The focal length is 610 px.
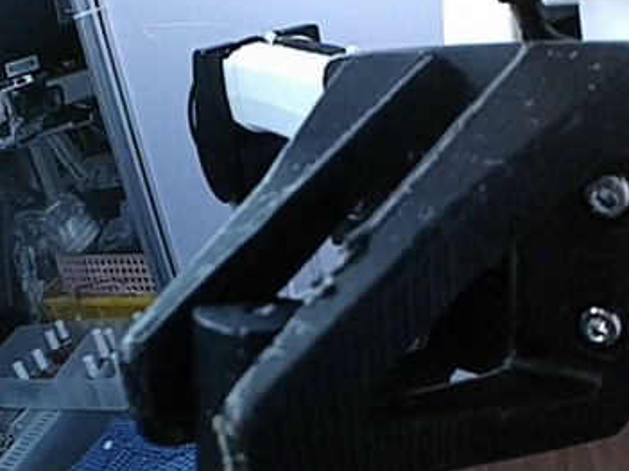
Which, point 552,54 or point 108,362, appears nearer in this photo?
point 552,54

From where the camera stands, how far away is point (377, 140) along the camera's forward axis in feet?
0.294

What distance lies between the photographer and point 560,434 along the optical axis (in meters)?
0.086

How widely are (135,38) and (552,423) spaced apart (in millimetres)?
721

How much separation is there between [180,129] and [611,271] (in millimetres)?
704

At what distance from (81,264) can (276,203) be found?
0.997 m

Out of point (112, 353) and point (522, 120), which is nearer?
point (522, 120)

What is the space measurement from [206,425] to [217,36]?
67.5 cm

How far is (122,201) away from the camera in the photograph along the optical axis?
1.012m

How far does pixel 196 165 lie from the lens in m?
0.758

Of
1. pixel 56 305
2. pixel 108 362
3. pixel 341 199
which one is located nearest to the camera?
pixel 341 199

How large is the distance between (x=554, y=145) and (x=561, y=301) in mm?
30

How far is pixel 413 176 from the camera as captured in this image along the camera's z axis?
72mm

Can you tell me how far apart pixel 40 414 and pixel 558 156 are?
0.910m

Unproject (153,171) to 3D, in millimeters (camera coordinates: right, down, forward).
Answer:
(-210, -86, 776)

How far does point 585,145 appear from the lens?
0.243 feet

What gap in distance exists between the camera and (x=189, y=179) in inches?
30.34

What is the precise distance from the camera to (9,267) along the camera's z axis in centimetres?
129.4

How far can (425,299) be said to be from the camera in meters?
0.065

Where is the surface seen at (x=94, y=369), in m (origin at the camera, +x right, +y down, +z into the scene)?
(-0.311, 0.189, 0.807)

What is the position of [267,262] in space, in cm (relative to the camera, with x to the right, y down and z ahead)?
(-0.6, 0.3, 7.5)

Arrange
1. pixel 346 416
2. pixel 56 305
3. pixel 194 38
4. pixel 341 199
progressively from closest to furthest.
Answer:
pixel 346 416
pixel 341 199
pixel 194 38
pixel 56 305

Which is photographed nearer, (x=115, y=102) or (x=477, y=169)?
(x=477, y=169)
